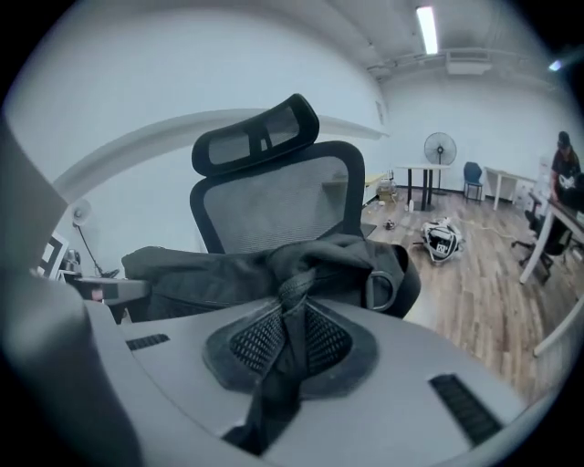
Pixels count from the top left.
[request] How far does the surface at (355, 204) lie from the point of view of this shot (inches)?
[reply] 12.3
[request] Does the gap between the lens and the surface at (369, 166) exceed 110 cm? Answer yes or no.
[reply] yes
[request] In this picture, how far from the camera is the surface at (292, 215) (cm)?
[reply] 37.0
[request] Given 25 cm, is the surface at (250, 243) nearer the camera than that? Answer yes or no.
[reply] no
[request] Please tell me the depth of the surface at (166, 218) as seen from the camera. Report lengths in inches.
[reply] 28.3
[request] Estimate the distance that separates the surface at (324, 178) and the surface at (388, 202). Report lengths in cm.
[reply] 248.5
